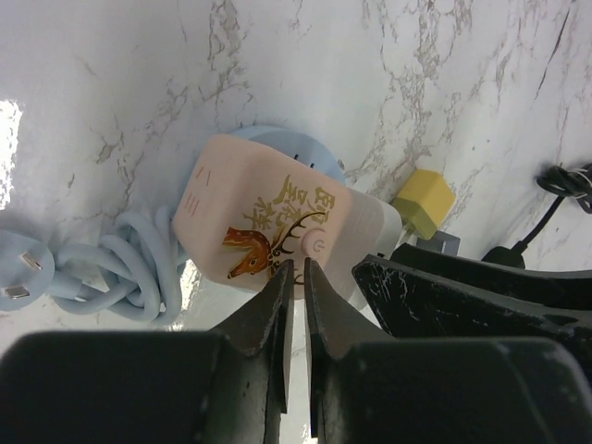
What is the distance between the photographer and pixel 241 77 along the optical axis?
208 millimetres

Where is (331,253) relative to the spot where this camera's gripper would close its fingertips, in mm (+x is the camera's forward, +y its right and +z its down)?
(20, 16, -4)

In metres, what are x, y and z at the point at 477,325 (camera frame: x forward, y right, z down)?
(0.138, 0.068, 0.039)

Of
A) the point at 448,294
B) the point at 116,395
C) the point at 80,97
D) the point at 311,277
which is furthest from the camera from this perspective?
the point at 80,97

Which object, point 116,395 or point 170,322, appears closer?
point 116,395

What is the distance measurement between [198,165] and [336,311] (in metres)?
0.105

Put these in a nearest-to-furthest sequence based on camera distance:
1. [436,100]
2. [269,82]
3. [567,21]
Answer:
[269,82], [436,100], [567,21]

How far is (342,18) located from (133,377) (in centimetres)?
24.9

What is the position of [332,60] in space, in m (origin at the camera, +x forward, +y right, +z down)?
(0.235, 0.020, -0.106)

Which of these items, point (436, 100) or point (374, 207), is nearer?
point (374, 207)

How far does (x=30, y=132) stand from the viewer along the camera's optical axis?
6.51 inches

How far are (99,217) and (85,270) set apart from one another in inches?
1.11

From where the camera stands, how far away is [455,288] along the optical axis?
0.472 feet

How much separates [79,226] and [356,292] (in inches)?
5.81

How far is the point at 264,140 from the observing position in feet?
0.666

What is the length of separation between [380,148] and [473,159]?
12.1 cm

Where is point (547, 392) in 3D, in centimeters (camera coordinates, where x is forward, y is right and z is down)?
(3.1, 2.1, 1.5)

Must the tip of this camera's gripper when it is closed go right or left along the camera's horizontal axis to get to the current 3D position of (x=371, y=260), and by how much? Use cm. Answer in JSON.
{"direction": "right", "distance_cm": 3.4}

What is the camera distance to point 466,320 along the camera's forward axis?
140 mm

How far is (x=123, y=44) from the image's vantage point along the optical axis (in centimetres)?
17.4

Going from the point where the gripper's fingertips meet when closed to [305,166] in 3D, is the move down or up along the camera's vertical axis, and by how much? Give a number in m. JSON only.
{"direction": "up", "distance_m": 0.041}

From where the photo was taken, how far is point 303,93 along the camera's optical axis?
0.761ft

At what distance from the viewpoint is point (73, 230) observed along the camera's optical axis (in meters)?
0.186

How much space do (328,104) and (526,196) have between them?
304 mm

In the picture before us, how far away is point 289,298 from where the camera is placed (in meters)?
0.119

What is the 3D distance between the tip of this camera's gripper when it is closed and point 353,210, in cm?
4.1
